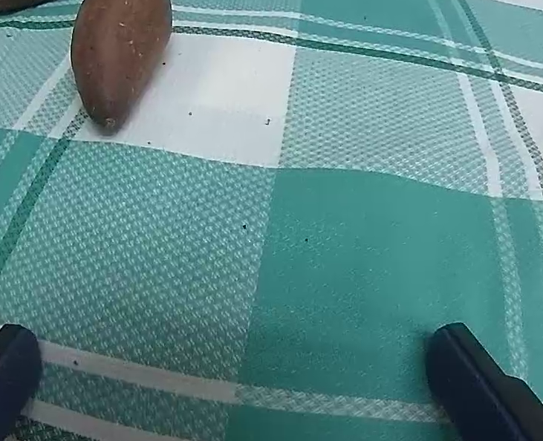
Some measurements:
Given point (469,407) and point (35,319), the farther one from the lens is point (35,319).
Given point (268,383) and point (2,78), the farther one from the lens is point (2,78).
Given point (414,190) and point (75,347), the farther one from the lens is point (414,190).
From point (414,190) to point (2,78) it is 176 mm.
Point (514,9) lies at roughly 244 mm from the camera.
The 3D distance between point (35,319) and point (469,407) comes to 109 mm.
